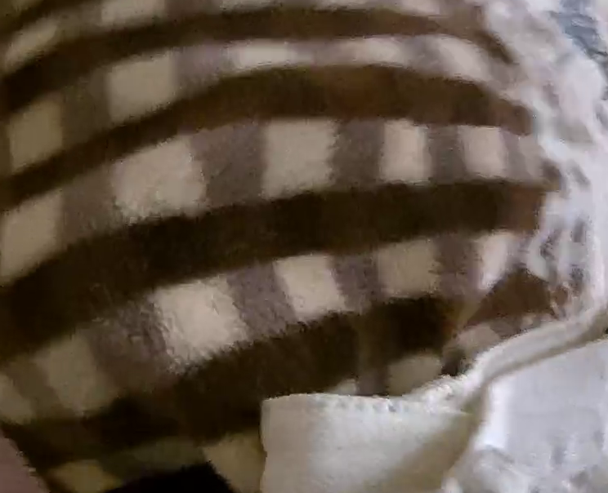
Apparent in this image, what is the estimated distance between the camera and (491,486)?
3.08 inches

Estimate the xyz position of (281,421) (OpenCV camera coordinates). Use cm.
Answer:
(-0.4, 3.0, 8.4)

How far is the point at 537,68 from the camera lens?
18.7cm

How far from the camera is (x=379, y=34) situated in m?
0.129

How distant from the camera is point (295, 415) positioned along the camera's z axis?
0.083m

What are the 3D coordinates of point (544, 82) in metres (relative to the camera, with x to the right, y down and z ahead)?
(0.097, -0.073, 0.187)

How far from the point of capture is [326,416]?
0.272 ft

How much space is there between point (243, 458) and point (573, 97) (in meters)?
0.213

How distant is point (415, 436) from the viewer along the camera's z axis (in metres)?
0.089

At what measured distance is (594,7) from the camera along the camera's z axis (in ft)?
0.912

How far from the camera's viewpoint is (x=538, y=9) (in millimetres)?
213

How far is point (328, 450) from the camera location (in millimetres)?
82

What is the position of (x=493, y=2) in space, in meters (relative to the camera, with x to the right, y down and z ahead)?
(0.071, -0.103, 0.178)
